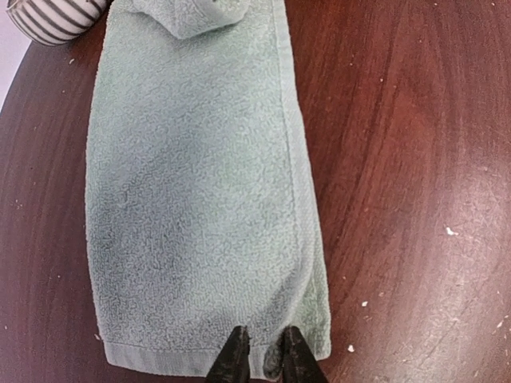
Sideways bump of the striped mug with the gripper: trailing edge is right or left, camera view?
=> Right.
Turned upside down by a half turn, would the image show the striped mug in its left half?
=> No.
